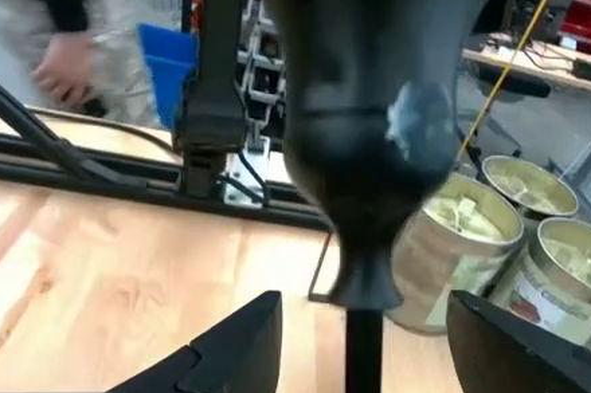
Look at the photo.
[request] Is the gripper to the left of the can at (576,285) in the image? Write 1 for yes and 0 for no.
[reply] 1
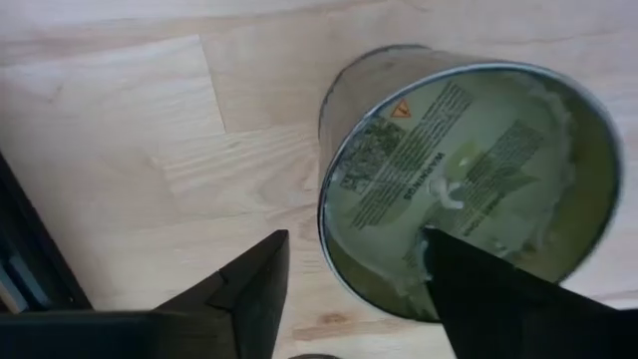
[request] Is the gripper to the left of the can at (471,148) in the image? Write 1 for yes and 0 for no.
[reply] 1
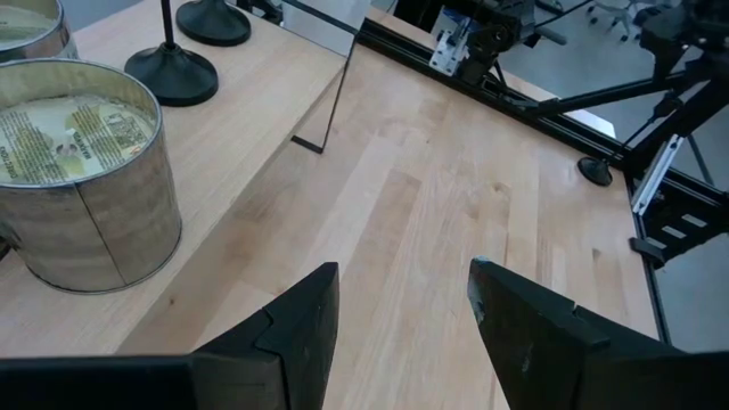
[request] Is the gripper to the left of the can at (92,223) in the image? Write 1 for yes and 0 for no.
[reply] 0
